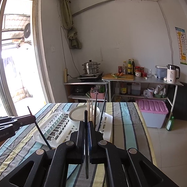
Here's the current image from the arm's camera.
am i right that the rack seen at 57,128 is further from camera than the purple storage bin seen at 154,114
no
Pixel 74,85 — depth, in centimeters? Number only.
164.0
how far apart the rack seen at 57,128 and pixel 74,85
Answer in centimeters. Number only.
122.7
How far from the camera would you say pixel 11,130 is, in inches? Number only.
3.8
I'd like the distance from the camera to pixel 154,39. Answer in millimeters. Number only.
1159
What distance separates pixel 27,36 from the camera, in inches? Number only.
62.7
